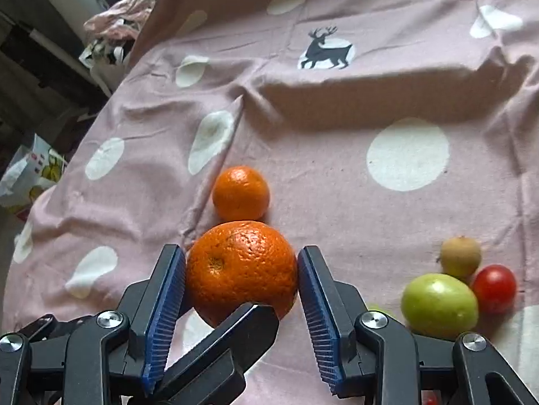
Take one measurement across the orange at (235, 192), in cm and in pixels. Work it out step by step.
Real size ~ 4.4 cm
Opposite edges: (212, 194), (269, 191)
Size in the image = sqrt((269 - 212)**2 + (194 - 191)**2) = 57 px
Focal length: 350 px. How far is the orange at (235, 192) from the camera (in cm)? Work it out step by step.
Depth = focal length * real size / size in the image = 350 * 4.4 / 57 = 27.0 cm
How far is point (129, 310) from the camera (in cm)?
8.4
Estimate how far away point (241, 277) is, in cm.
10.7
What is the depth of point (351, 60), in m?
0.345
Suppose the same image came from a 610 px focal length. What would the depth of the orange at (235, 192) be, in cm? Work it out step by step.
Depth = focal length * real size / size in the image = 610 * 4.4 / 57 = 47.1 cm
